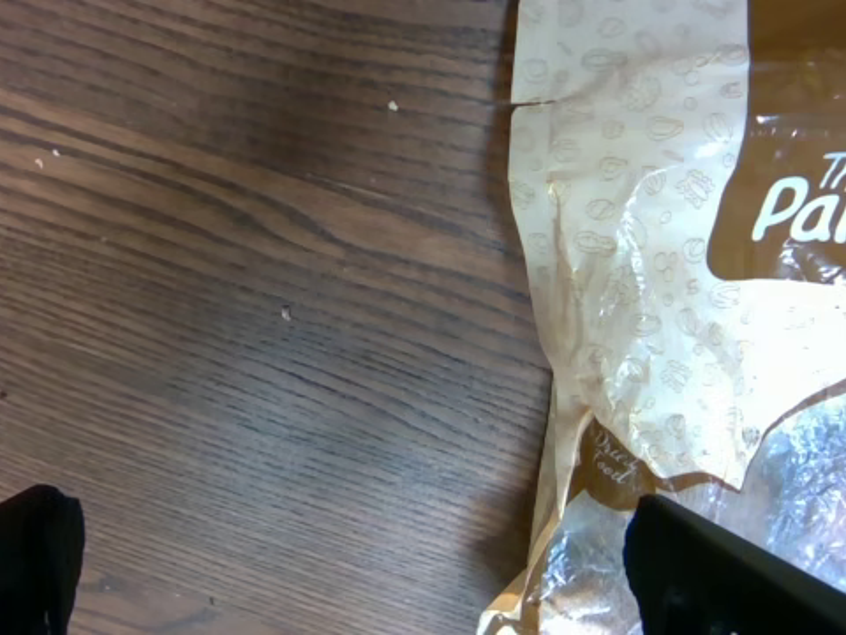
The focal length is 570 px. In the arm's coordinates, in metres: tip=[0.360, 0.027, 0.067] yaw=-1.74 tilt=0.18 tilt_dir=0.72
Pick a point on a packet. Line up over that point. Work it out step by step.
Packet: pixel (711, 126)
Spot straight below the gripper: (378, 349)
Offset right in the picture ≈ 0.065 m
Offset up in the picture ≈ 0.063 m
Picture right, in the arm's axes = (cos(yaw), sin(yaw)) = (cos(-1.74), sin(-1.74)) = (-0.168, -0.986)
Picture up, in the arm's axes = (-sin(yaw), cos(yaw)) = (0.986, -0.168)
Move = offset right × picture right + offset up × picture up = 0.065 × (-0.168, -0.986) + 0.063 × (0.986, -0.168) = (0.051, -0.075) m
New position = tip + move = (0.360, 0.027) + (0.051, -0.075) = (0.411, -0.048) m
Length of the move = √(0.051² + (-0.075)²) = 0.091 m
Lined up before moving (within 0.02 m)? 0.091 ≥ 0.02, so no
